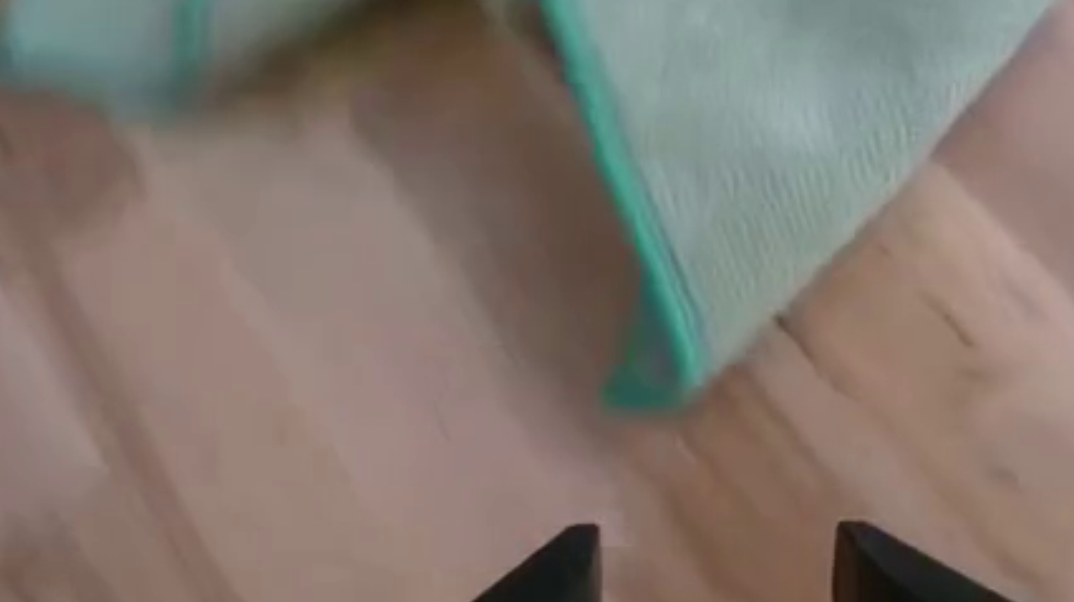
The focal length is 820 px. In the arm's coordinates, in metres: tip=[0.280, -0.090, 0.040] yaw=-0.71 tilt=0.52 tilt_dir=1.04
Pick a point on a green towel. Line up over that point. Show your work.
Green towel: pixel (777, 76)
Where the gripper would land: (728, 555)
Error right in the image ≈ 0.013 m
Error up in the image ≈ 0.100 m
Image right, in the arm's axes = (cos(yaw), sin(yaw)) = (cos(-0.71), sin(-0.71)) = (0.758, -0.652)
Image up, in the arm's axes = (-sin(yaw), cos(yaw)) = (0.652, 0.758)
Move = error right × image right + error up × image up = 0.013 × (0.758, -0.652) + 0.100 × (0.652, 0.758) = (0.075, 0.067) m
Target = tip + move = (0.280, -0.090) + (0.075, 0.067) = (0.355, -0.023) m
Length of the move = √(0.075² + 0.067²) = 0.101 m
Lined up before the move (within 0.02 m)? 0.101 ≥ 0.02, so no
